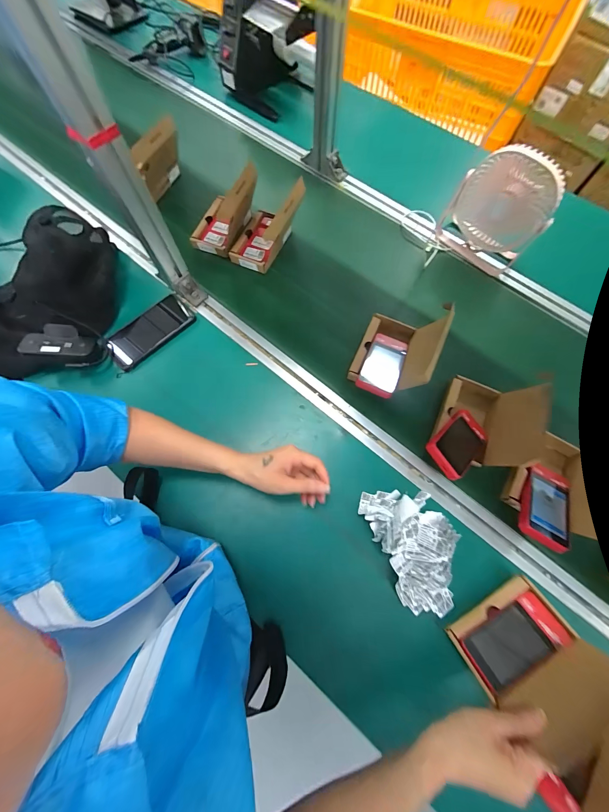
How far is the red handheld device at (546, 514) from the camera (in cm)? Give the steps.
Opposite edges: (544, 466), (544, 546)
Actual size ≈ 11.9 cm
Size in pixels = 546 − 466 = 80 px
Focal length ≈ 290 px
Distance from the camera = focal length × actual size ÷ size in pixels = 290 × 11.9 ÷ 80 = 43.1 cm
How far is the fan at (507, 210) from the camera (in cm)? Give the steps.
Opposite edges: (540, 151), (472, 265)
Actual size ≈ 25.2 cm
Size in pixels = √((540 − 472)² + (265 − 151)²) = 133 px
Distance from the camera = focal length × actual size ÷ size in pixels = 290 × 25.2 ÷ 133 = 54.9 cm
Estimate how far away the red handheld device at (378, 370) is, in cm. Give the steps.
Opposite edges: (394, 338), (372, 393)
Actual size ≈ 10.2 cm
Size in pixels = √((394 − 372)² + (393 − 338)²) = 59 px
Distance from the camera = focal length × actual size ÷ size in pixels = 290 × 10.2 ÷ 59 = 50.1 cm
